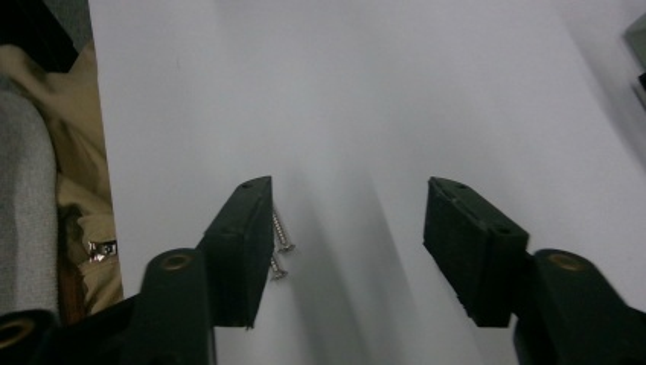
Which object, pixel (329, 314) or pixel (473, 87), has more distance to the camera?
Pixel (473, 87) is farther.

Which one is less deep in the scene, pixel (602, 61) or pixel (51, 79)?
Pixel (602, 61) is the nearer one.

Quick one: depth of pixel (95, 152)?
Roughly 0.219 metres from the viewpoint.

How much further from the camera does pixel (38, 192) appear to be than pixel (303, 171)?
Depth difference is 0.052 metres.

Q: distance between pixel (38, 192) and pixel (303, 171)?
I'd say 0.163 metres.

